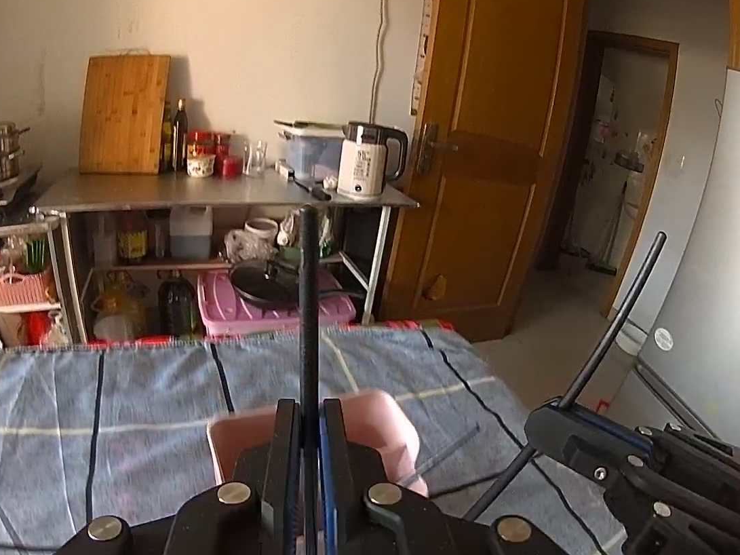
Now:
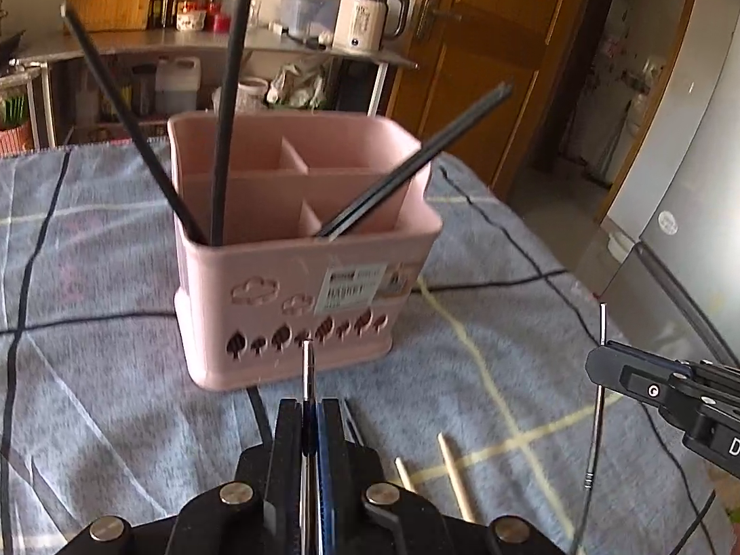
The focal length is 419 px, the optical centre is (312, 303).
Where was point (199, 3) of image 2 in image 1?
[208, 145]
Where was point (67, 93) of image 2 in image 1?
[85, 233]
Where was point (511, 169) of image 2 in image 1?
[514, 287]
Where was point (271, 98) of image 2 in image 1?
[281, 241]
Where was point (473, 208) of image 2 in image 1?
[469, 394]
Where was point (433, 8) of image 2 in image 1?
[430, 141]
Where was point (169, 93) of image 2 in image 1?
[183, 239]
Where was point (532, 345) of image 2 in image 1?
hidden
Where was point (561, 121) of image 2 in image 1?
[561, 218]
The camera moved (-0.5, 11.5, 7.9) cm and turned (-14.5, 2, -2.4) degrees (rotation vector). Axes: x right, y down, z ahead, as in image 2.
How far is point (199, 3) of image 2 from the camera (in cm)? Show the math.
Same point in image 1: (208, 145)
Lens distortion: too large to triangulate
Depth by eye ≈ 111.9 cm
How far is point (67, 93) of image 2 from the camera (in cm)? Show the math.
Same point in image 1: (85, 233)
Lens distortion: too large to triangulate
Depth by eye ≈ 107.6 cm
